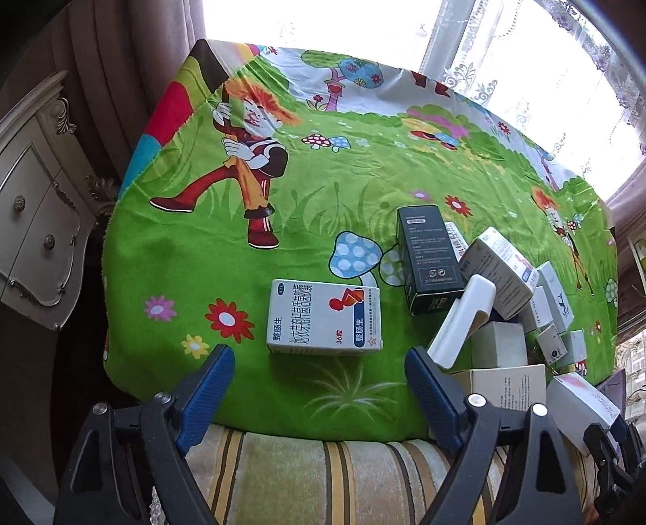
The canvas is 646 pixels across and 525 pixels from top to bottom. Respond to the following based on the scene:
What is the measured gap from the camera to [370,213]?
0.241 meters

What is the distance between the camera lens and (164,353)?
0.133 m

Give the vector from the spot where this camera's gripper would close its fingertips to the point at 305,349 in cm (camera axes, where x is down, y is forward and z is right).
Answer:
(0.6, 1.1, -0.7)

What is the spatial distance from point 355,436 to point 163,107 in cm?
31.9

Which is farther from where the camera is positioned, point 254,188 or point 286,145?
point 286,145

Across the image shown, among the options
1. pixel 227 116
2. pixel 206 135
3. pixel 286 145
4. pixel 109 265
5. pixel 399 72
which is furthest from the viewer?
pixel 399 72

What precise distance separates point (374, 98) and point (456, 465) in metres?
0.542

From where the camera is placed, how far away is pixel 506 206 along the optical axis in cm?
29.8

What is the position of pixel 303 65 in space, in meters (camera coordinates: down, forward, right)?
(-0.419, 0.354, -0.029)

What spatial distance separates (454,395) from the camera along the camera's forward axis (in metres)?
0.070

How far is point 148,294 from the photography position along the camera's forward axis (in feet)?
0.464

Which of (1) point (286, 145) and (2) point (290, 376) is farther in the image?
(1) point (286, 145)

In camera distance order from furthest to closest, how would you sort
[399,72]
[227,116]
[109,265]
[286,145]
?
1. [399,72]
2. [286,145]
3. [227,116]
4. [109,265]

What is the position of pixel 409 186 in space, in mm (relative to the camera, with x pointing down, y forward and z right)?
(-112, 272, 109)

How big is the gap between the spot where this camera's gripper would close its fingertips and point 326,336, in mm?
11

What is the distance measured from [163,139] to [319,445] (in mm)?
271

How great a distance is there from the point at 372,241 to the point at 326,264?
53 millimetres

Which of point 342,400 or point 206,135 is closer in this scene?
point 342,400

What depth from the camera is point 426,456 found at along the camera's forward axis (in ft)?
0.402

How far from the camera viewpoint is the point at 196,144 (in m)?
0.201

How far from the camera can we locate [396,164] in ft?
0.953

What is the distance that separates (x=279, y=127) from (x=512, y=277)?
324 mm

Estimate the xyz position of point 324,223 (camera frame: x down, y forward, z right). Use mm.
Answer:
(-51, 226, 5)

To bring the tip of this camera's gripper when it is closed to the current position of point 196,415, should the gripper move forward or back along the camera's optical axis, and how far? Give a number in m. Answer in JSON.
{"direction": "back", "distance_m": 0.062}

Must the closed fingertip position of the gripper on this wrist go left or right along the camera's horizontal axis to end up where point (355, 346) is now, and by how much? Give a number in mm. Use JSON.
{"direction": "right", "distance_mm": 22}

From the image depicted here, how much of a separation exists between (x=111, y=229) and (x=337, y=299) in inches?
6.88

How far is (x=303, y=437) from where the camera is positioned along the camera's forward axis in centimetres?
14.6
